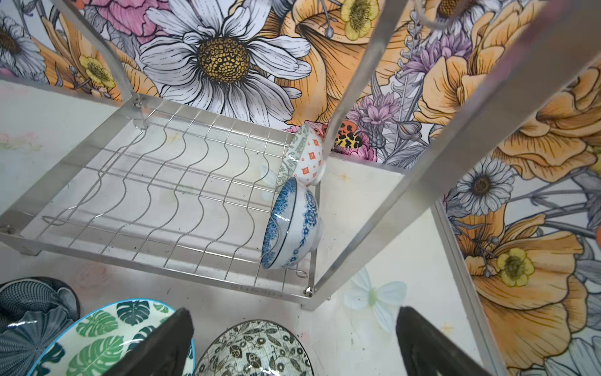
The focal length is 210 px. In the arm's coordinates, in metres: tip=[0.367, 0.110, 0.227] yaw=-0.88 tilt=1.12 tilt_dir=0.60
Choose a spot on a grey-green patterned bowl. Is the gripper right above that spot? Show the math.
Grey-green patterned bowl: pixel (257, 347)
Spot straight below the gripper: (262, 348)
Gap right in the picture ~ -0.005 m
Gap up in the picture ~ 0.002 m
Picture right, in the arm's axes = (cos(yaw), sin(yaw)) = (cos(-0.88), sin(-0.88)) = (0.637, -0.771)
Picture up, in the arm's axes = (-sin(yaw), cos(yaw)) = (0.771, 0.637)
Move = gap right * picture right + gap up * picture up = -0.005 * (0.637, -0.771) + 0.002 * (0.771, 0.637) = (-0.002, 0.005) m
New position = tip + move = (0.367, 0.110) + (-0.002, 0.005) = (0.365, 0.115) m
Distance to move = sqrt((-0.002)**2 + 0.005**2) = 0.005 m
Lined up (within 0.02 m)? 0.005 < 0.02, so yes
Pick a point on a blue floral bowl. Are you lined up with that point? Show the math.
Blue floral bowl: pixel (293, 232)
Spot straight below the gripper: (262, 348)
Gap right in the picture ~ 0.019 m
Gap up in the picture ~ 0.092 m
Picture right, in the arm's axes = (cos(yaw), sin(yaw)) = (cos(-0.88), sin(-0.88)) = (0.637, -0.771)
Picture up, in the arm's axes = (-sin(yaw), cos(yaw)) = (0.771, 0.637)
Move = gap right * picture right + gap up * picture up = 0.019 * (0.637, -0.771) + 0.092 * (0.771, 0.637) = (0.083, 0.044) m
New position = tip + move = (0.367, 0.110) + (0.083, 0.044) = (0.450, 0.154) m
Distance to move = sqrt(0.083**2 + 0.044**2) = 0.094 m
Lined up (within 0.02 m)? 0.094 >= 0.02, so no
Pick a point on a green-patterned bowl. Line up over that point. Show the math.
Green-patterned bowl: pixel (97, 341)
Spot straight below the gripper: (262, 348)
Gap right in the picture ~ -0.162 m
Gap up in the picture ~ 0.004 m
Picture right, in the arm's axes = (cos(yaw), sin(yaw)) = (cos(-0.88), sin(-0.88)) = (0.637, -0.771)
Picture up, in the arm's axes = (-sin(yaw), cos(yaw)) = (0.771, 0.637)
Move = gap right * picture right + gap up * picture up = -0.162 * (0.637, -0.771) + 0.004 * (0.771, 0.637) = (-0.100, 0.127) m
New position = tip + move = (0.367, 0.110) + (-0.100, 0.127) = (0.267, 0.237) m
Distance to move = sqrt((-0.100)**2 + 0.127**2) = 0.162 m
Lined up before the move (within 0.02 m)? 0.162 >= 0.02, so no
